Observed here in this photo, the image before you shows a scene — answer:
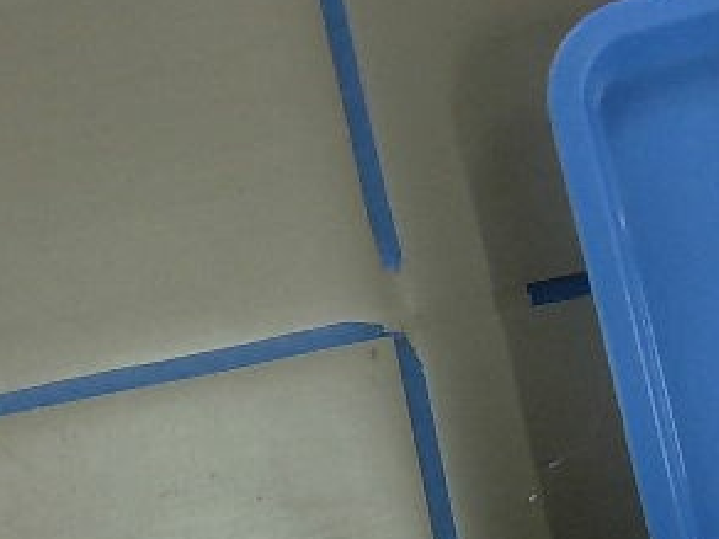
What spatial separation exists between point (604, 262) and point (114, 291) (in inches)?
8.38

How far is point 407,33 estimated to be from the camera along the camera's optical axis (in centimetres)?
50.1

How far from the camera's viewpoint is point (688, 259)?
1.620 feet

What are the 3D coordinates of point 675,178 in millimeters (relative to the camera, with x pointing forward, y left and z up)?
(494, -134, 38)

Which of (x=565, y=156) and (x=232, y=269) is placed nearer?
(x=565, y=156)

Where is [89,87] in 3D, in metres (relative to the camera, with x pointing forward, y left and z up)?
(0.507, 0.120, 0.081)

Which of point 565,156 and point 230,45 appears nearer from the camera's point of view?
point 565,156

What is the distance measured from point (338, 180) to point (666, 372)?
16.4 cm

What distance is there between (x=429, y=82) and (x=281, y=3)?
0.07 m

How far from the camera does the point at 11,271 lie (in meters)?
0.51

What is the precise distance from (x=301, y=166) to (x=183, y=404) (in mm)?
119

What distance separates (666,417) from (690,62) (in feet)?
0.49

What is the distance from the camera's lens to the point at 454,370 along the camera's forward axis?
501 millimetres

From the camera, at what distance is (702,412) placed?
0.49 m

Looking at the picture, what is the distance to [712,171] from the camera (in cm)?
49.4

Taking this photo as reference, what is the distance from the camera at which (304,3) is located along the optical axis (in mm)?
503

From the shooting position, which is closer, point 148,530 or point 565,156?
point 565,156

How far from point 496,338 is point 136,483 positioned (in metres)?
0.17

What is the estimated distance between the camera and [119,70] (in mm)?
506

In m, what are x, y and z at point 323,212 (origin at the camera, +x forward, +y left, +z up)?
(0.503, 0.016, 0.025)

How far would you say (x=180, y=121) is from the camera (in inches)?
19.89
